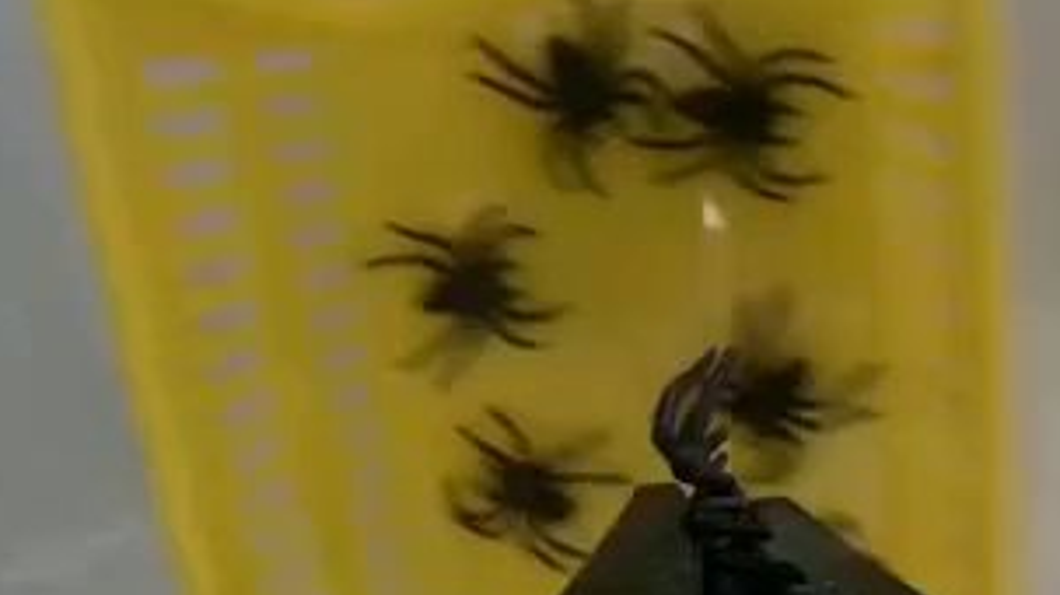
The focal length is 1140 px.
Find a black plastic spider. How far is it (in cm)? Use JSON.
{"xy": [519, 509], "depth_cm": 20.7}
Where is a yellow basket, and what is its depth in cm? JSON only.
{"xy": [271, 5], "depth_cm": 16.1}
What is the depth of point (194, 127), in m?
0.16
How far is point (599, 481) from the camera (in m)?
0.20
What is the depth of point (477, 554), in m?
0.21
